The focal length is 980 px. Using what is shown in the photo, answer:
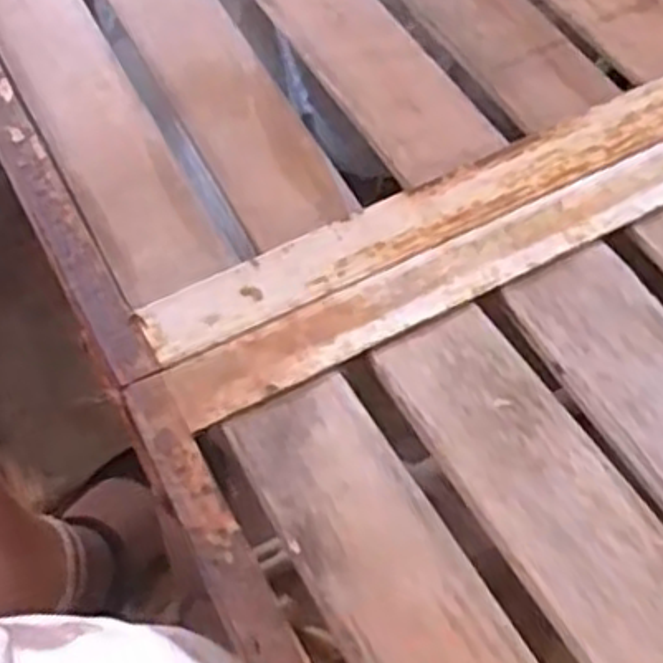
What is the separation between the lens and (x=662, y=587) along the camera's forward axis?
409 mm

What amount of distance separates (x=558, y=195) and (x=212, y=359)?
0.191 m

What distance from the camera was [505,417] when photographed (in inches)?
17.41

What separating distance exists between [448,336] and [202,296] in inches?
4.44

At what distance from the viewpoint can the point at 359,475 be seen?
0.429 m

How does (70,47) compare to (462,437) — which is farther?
(70,47)

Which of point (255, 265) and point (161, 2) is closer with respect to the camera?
point (255, 265)

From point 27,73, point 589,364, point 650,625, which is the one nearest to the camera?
point 650,625

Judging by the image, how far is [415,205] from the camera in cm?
49.6

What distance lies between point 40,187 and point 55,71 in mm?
78

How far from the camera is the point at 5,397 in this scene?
80.3 centimetres

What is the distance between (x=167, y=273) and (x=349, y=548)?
6.04 inches

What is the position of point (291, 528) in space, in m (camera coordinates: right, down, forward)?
(-0.017, 0.076, 0.414)

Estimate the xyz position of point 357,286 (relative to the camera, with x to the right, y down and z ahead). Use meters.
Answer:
(0.012, -0.022, 0.472)

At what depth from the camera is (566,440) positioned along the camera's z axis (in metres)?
0.438

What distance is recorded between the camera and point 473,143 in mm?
524

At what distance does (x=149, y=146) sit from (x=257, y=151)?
58 millimetres

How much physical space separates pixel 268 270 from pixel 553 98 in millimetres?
193

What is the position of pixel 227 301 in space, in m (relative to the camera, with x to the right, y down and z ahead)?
(-0.049, -0.014, 0.464)

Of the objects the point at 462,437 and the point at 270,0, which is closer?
the point at 462,437

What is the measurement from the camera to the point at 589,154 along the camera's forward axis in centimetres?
51.8

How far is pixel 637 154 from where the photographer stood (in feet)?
1.713

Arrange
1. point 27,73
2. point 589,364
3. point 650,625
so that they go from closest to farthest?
point 650,625
point 589,364
point 27,73
